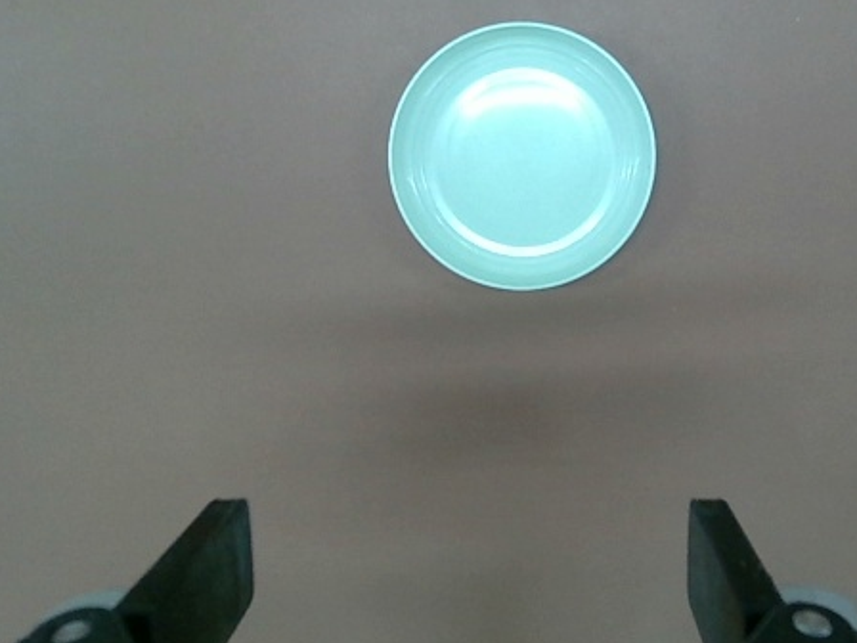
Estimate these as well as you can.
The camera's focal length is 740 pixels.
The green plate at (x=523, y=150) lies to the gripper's right.
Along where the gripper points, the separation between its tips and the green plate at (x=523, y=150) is 16 inches.
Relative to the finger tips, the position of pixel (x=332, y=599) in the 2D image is lower.
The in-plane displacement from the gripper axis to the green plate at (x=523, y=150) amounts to 1 inch right and 4 inches up.
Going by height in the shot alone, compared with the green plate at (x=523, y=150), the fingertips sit lower.
